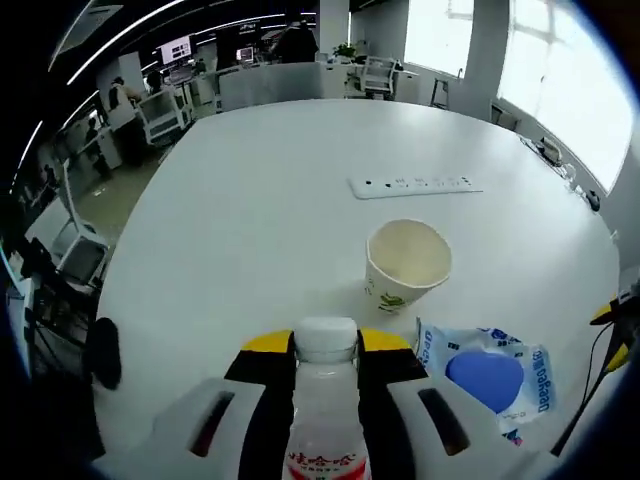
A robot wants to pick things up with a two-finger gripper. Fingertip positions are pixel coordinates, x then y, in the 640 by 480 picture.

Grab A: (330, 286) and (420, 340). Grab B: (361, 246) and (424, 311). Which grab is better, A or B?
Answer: B

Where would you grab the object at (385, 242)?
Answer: [[360, 243], [443, 294]]

